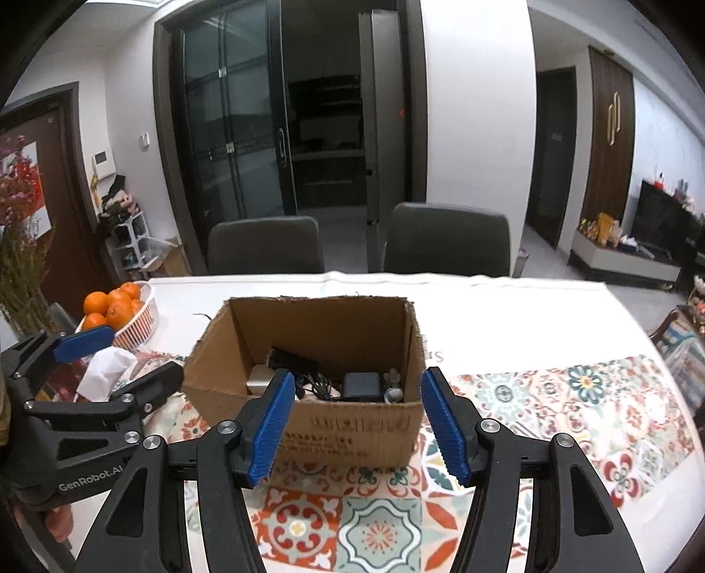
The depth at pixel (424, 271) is 77.6 centimetres.
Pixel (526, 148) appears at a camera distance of 103.1 centimetres.
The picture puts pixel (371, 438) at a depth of 22.2 centimetres.
